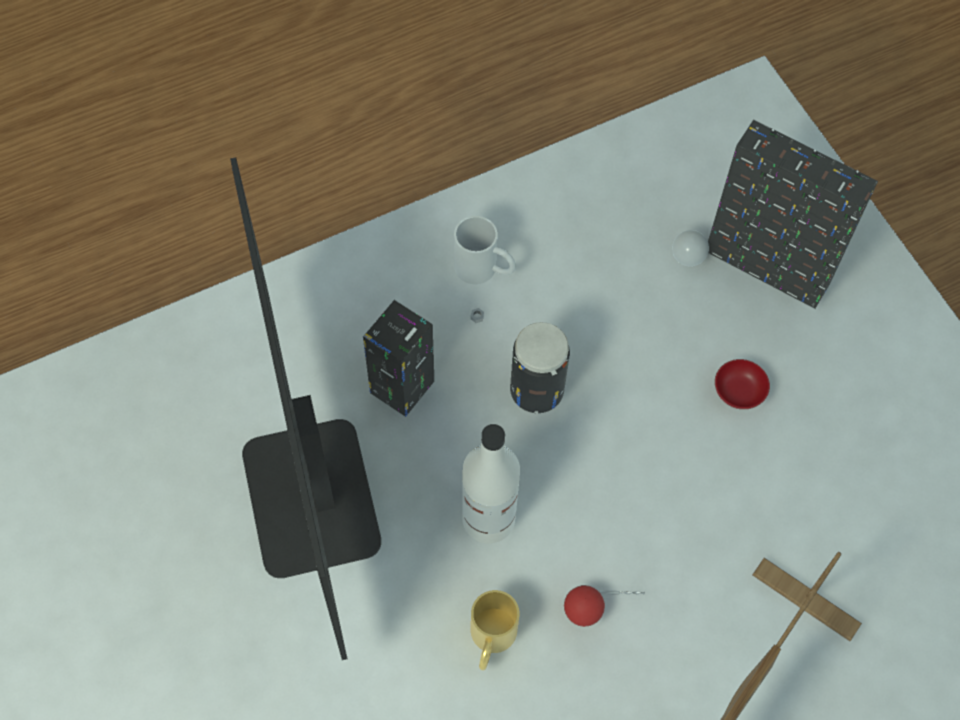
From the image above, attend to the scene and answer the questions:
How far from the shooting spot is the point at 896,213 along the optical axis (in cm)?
303.1

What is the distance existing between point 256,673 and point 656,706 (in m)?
0.55

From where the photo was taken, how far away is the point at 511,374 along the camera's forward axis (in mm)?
2114

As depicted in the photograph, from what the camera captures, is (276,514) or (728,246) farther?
(728,246)

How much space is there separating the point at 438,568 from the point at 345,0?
166.2 centimetres

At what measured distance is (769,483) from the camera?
211.2cm

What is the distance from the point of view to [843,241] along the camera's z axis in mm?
2064

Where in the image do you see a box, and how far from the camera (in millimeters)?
[399,357], 1987 millimeters

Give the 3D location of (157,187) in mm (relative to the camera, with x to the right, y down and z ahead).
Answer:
(-676, -362, 3035)

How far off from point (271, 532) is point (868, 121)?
174.2cm

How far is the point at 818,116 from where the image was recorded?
10.298 feet

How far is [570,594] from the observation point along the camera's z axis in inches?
78.18

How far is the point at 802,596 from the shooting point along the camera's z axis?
2.02 m

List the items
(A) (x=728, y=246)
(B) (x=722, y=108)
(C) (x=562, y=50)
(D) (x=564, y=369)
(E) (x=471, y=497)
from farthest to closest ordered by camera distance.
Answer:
(C) (x=562, y=50)
(B) (x=722, y=108)
(A) (x=728, y=246)
(D) (x=564, y=369)
(E) (x=471, y=497)

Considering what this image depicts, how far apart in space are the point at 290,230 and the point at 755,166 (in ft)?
4.04

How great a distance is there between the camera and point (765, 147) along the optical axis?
2023mm

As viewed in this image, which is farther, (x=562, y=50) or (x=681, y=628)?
(x=562, y=50)

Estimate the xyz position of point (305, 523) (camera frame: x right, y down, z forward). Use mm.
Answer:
(-249, 233, 2064)

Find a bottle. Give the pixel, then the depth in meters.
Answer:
(490, 488), 1.889 meters
